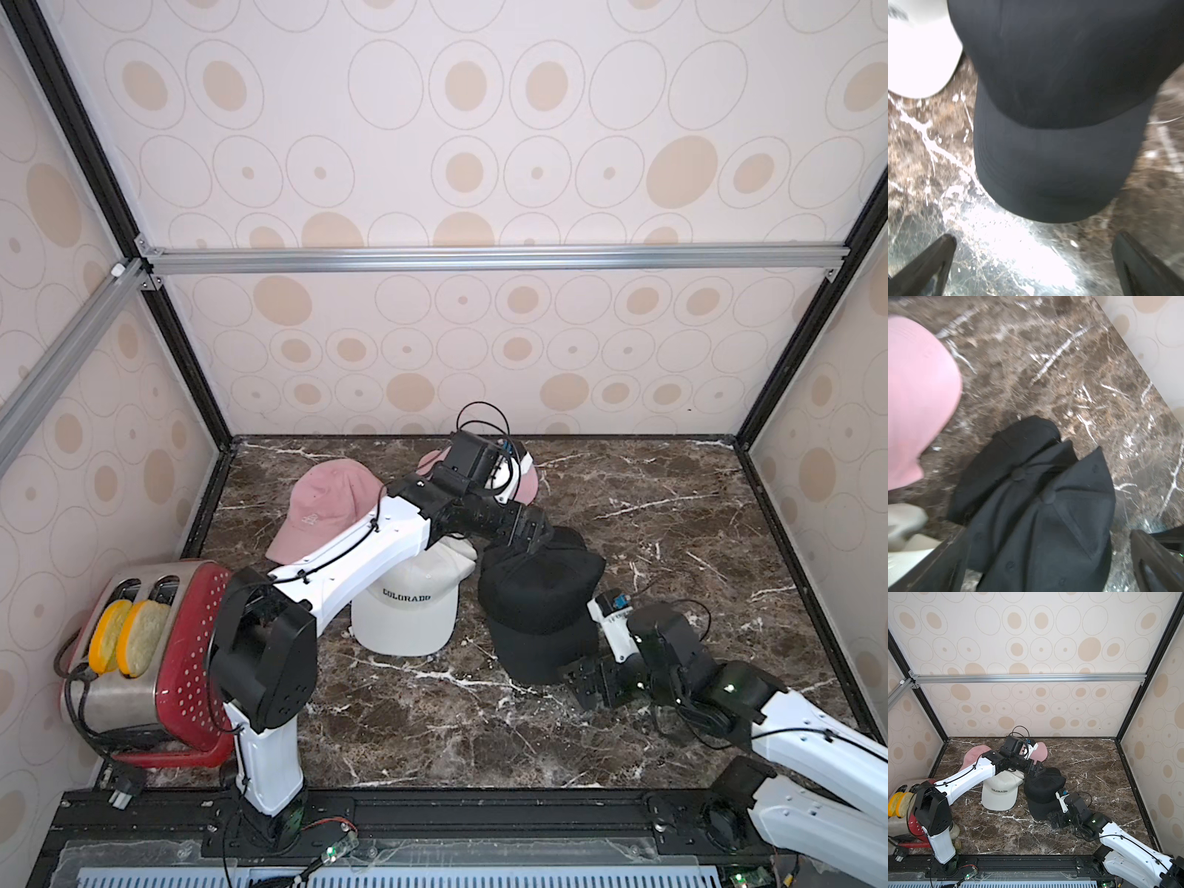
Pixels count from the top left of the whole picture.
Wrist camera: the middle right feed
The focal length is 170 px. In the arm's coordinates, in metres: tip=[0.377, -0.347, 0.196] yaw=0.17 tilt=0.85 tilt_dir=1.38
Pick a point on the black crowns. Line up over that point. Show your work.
Black crowns: pixel (1039, 501)
Where the gripper would land: (1020, 521)
Gap right in the picture ~ 0.018 m
Gap up in the picture ~ 0.018 m
Picture right, in the arm's axes = (cos(yaw), sin(yaw)) = (cos(0.17), sin(0.17)) = (0.986, 0.169)
Picture up, in the arm's axes = (-sin(yaw), cos(yaw)) = (-0.169, 0.986)
Move = gap right * picture right + gap up * picture up = 0.018 * (0.986, 0.169) + 0.018 * (-0.169, 0.986) = (0.015, 0.021) m
Target = tip + move = (0.377, -0.347) + (0.015, 0.021) = (0.392, -0.326) m
Length of the move = sqrt(0.015**2 + 0.021**2) = 0.026 m
Lined up already (within 0.02 m)? 0.026 >= 0.02, so no
